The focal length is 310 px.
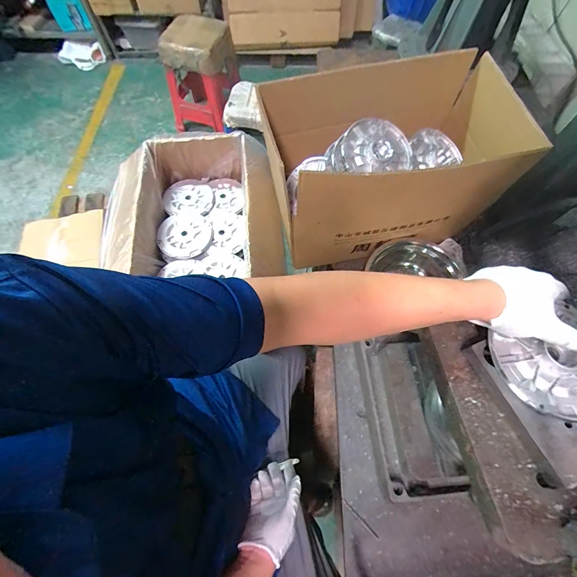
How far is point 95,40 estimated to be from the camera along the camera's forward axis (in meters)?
1.94

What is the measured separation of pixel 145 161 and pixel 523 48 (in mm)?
1364

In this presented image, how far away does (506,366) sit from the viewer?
34.4cm

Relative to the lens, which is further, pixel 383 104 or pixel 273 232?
pixel 273 232

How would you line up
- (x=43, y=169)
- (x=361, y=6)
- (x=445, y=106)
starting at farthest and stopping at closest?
(x=361, y=6) → (x=43, y=169) → (x=445, y=106)

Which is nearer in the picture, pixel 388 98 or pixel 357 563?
pixel 357 563

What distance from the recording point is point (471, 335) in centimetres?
38.3

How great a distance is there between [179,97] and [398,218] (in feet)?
5.48

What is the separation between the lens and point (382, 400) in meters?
0.61

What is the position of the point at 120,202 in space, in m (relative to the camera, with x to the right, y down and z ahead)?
(-0.412, -0.212, 0.761)

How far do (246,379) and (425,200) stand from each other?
0.49 metres

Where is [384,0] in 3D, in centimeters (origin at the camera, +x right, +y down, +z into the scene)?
(57.9, -173.4, 186.6)

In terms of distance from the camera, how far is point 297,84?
61.5 centimetres

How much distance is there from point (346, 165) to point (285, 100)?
0.21 metres

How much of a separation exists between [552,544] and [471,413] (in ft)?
0.41

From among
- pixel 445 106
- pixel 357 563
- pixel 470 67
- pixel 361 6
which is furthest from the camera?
pixel 361 6

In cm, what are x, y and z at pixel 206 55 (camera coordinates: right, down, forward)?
(-38.9, -110.3, 146.3)

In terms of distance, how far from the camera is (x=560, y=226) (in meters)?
0.85

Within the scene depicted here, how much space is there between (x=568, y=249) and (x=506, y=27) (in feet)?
1.86

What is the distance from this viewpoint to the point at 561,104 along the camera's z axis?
117.6cm

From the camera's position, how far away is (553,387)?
33.0 cm

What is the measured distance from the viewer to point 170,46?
148.9 centimetres

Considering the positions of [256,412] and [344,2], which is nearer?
[256,412]
